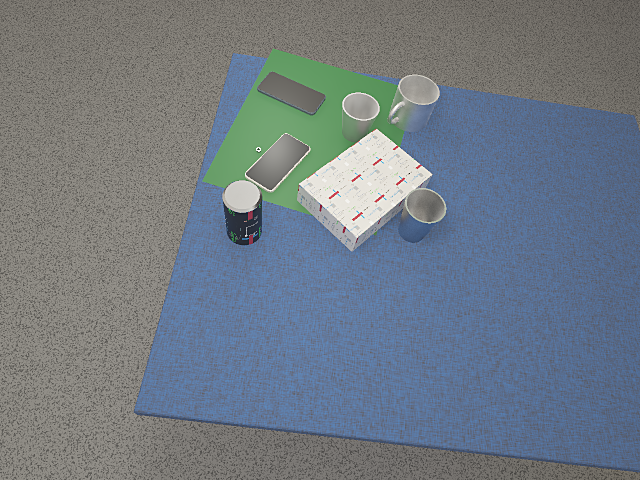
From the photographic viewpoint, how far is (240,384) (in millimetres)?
750

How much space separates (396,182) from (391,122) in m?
0.183

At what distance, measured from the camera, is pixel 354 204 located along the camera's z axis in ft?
2.873

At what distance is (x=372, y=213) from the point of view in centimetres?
87.0

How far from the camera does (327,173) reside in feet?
2.966

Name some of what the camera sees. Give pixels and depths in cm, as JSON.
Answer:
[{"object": "can", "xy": [243, 212], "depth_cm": 76.9}]

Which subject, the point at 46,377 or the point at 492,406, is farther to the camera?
the point at 46,377

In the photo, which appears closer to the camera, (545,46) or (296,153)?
(296,153)

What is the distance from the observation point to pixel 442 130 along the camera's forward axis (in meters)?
1.073

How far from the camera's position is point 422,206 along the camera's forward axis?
0.901 metres

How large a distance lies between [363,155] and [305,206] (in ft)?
0.511

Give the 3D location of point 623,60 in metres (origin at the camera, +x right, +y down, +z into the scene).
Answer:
(1.477, -0.873, 2.274)

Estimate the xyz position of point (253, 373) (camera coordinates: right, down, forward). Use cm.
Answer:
(-10.8, 21.7, 76.0)

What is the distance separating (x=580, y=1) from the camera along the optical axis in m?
2.482

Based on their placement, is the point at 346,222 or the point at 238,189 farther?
the point at 346,222

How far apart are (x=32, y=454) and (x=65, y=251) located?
586 mm

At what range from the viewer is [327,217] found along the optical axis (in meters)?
0.880

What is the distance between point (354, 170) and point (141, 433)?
2.988ft
